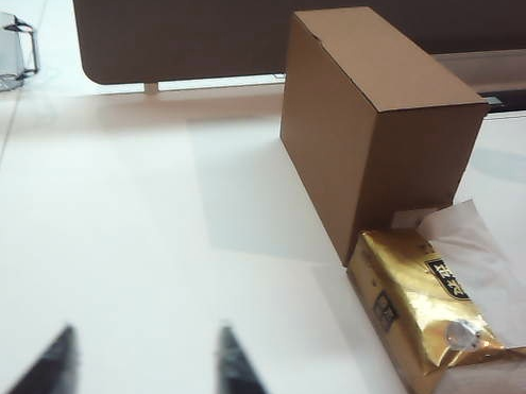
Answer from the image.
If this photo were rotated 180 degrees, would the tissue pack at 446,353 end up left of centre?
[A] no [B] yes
[B]
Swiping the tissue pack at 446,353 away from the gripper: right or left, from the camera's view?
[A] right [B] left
[A]
